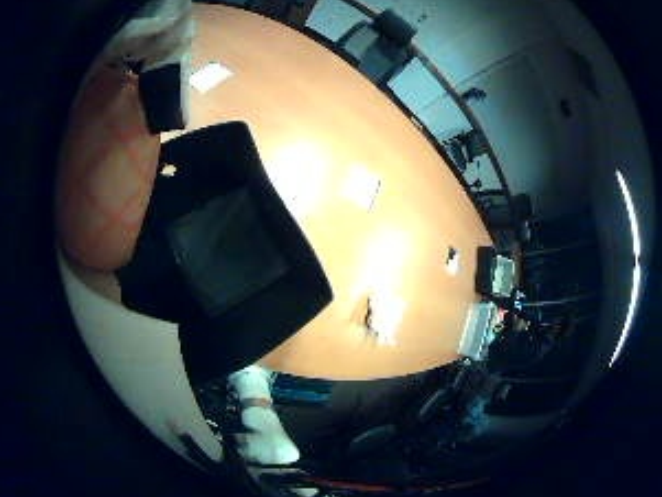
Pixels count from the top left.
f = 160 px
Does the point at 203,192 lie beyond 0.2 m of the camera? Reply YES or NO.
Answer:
YES
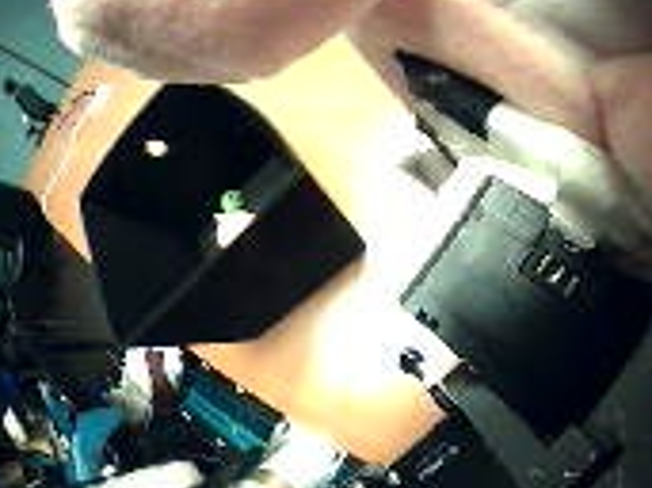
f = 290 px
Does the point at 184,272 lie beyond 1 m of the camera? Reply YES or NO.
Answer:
NO
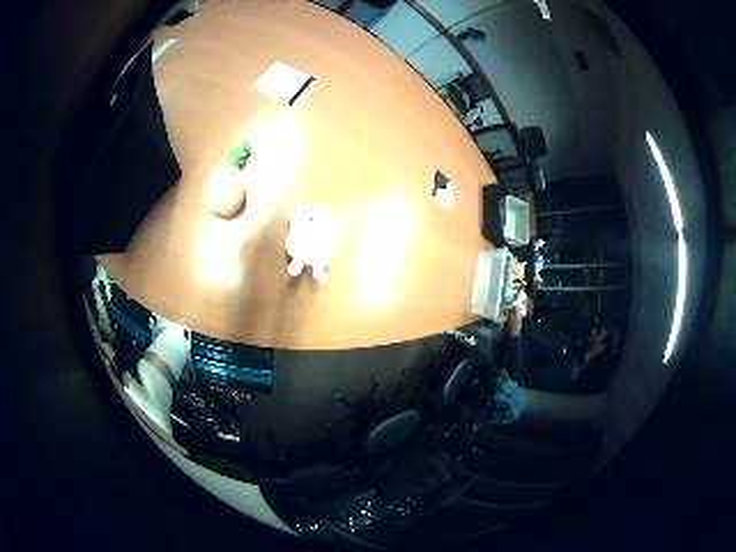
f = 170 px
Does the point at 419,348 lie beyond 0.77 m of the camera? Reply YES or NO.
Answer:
YES
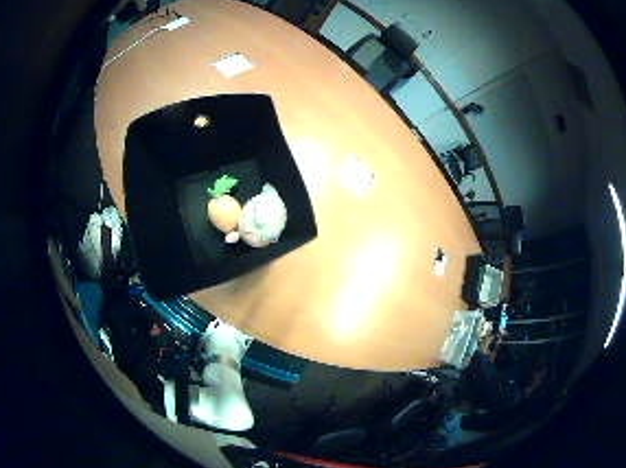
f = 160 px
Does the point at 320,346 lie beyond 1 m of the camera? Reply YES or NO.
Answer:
NO
